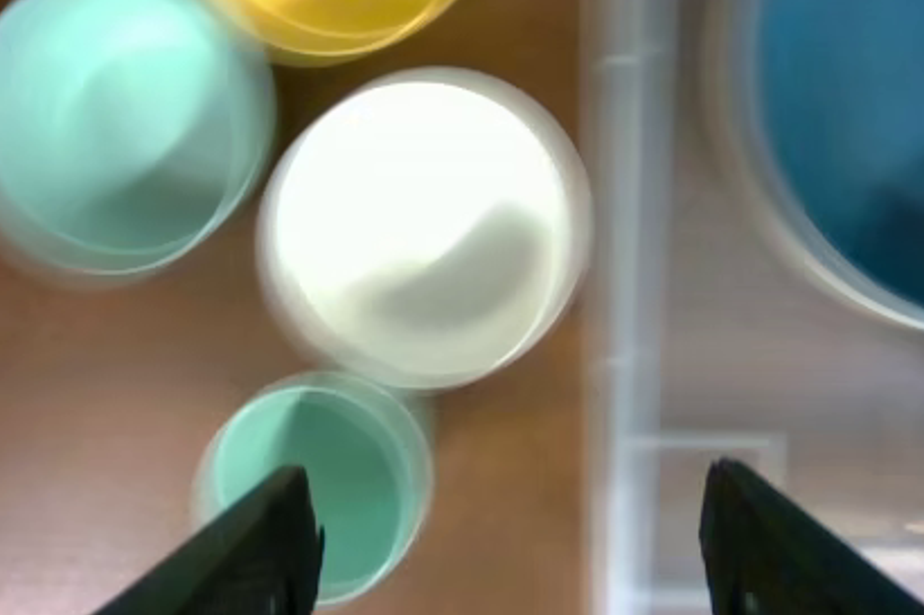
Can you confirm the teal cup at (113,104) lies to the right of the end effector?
Nope
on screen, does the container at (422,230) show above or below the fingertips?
Above
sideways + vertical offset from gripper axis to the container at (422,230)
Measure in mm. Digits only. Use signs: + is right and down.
-43, 67
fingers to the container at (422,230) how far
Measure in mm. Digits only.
239
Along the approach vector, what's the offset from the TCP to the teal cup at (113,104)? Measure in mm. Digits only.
252
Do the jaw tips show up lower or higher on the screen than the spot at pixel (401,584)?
Higher
